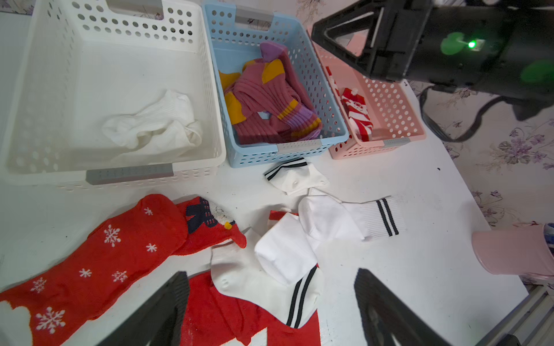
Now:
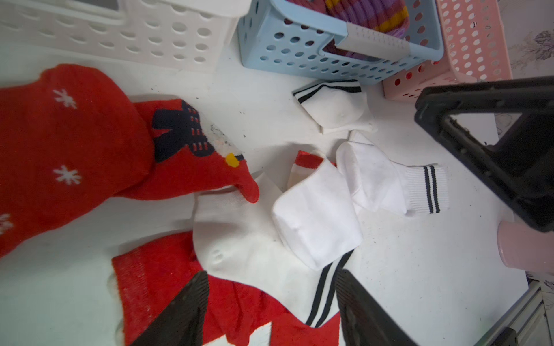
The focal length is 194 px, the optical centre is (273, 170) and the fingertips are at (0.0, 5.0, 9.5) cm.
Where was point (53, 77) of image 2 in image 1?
[143, 202]
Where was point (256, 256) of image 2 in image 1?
[249, 281]
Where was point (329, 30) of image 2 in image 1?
[267, 152]
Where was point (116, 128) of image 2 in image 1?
[170, 220]
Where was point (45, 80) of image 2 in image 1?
[140, 204]
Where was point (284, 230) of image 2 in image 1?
[262, 262]
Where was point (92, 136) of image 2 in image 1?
[160, 226]
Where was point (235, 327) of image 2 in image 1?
[240, 329]
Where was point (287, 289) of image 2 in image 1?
[272, 302]
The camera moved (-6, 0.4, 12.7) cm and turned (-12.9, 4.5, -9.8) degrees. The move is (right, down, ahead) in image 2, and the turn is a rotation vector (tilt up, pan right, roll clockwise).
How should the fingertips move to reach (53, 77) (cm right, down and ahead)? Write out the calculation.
In image 1: (143, 202)
Lens distortion: small
Without the rotation = (143, 202) rotated by (12.9, -4.5, 9.8) degrees = (119, 134)
Disparity in x = 119 - 53 = 66 px
Pixels from centre = 119 - 273 = -154 px
Depth = (focal length × move right - pixels from centre × move ahead) / disparity = (194 × (-6) - (-154) × 12.7) / 66 = (-1164 - (-1955.8)) / 66 = 791.8 / 66 = 12.0 cm
Right of the camera ≈ -13.7 cm
Down from the camera ≈ -5.4 cm
Offset = (right, down, depth) - fingertips = (-13.7, -5.4, 12.0) - (0.0, 5.0, 9.5) = (-13.7, -10.4, 2.5) cm
Between the fingers? no
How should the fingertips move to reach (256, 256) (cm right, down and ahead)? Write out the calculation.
In image 1: (249, 281)
Lens distortion: small
Without the rotation = (249, 281) rotated by (12.9, -4.5, 9.8) degrees = (223, 224)
Disparity in x = 223 - 256 = -33 px
Pixels from centre = 223 - 273 = -50 px
Depth = (focal length × move right - pixels from centre × move ahead) / disparity = (194 × (-6) - (-50) × 12.7) / (-33) = (-1164 - (-635)) / (-33) = -529 / (-33) = 16.0 cm
Right of the camera ≈ -1.4 cm
Down from the camera ≈ 6.6 cm
Offset = (right, down, depth) - fingertips = (-1.4, 6.6, 16.0) - (0.0, 5.0, 9.5) = (-1.4, 1.6, 6.5) cm
Between the fingers? no
